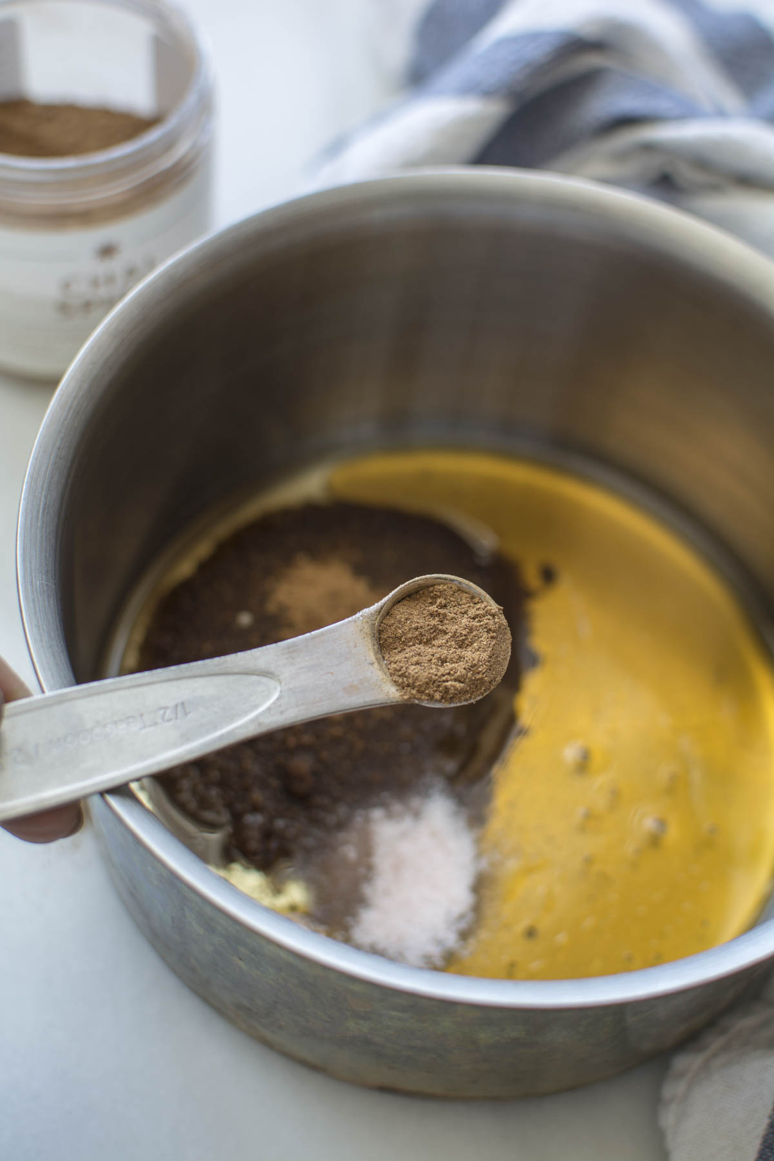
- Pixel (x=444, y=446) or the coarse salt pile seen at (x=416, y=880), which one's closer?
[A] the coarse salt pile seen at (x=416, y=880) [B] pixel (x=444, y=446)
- A
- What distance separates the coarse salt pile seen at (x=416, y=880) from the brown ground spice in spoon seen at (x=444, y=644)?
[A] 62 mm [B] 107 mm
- A
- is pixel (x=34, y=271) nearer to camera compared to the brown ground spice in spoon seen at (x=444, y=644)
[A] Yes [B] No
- B
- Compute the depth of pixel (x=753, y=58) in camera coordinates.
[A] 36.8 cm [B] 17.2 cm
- A
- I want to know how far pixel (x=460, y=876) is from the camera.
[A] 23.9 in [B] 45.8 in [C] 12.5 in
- C
